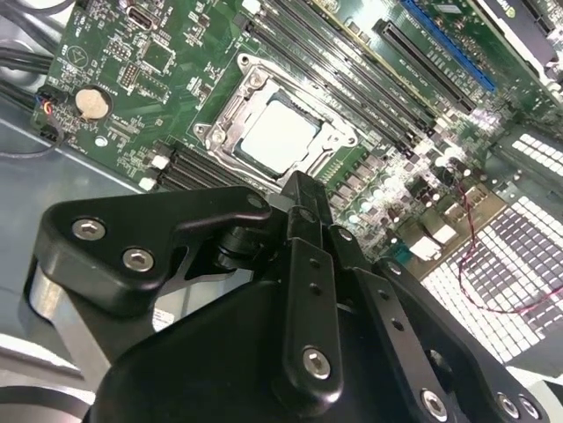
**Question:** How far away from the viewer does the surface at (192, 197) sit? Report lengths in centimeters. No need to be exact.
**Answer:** about 10 cm

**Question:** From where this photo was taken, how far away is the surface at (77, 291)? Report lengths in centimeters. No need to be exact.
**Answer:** about 7 cm

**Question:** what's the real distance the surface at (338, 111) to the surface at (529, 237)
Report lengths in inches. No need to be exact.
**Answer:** about 6 in

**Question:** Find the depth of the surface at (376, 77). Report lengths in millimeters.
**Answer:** about 234 mm

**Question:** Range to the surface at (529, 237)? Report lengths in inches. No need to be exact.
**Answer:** about 9 in

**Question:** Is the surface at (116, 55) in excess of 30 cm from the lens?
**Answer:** no

